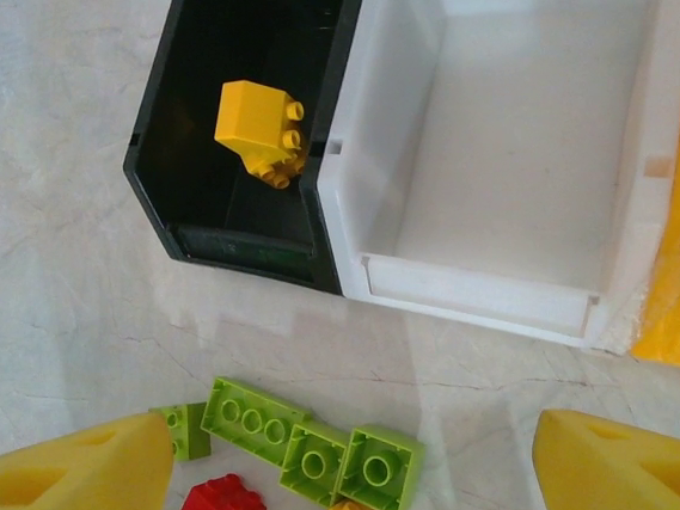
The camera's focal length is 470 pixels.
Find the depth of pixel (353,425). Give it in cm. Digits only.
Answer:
24.8
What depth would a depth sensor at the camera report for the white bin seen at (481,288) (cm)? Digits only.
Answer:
19.0
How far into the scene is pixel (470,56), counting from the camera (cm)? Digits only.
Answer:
25.7
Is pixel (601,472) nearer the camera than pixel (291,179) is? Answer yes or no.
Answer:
yes
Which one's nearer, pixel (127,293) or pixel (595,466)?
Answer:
pixel (595,466)
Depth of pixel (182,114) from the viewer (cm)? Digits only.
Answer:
26.5
